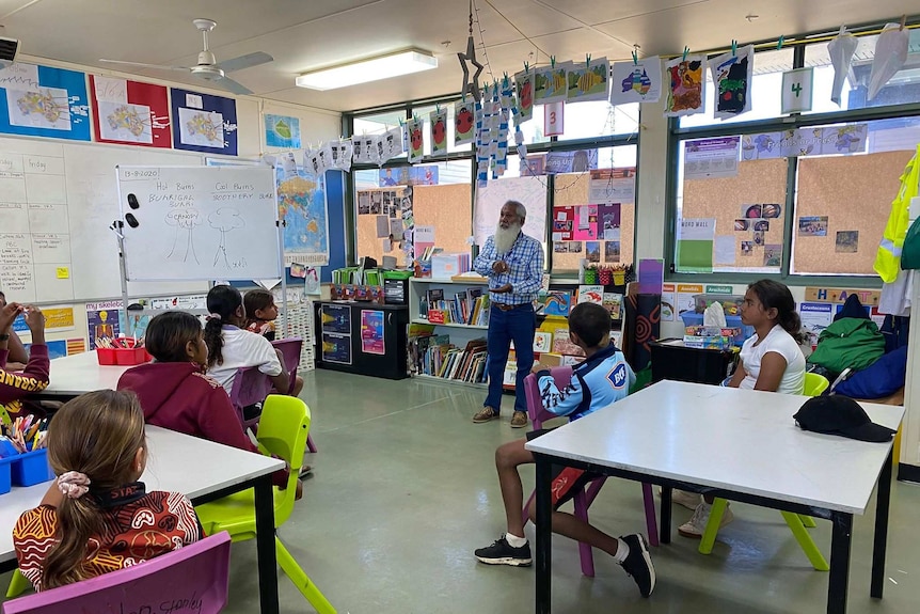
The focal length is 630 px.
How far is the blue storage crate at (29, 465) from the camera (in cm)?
164.3
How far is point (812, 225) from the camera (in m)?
4.59
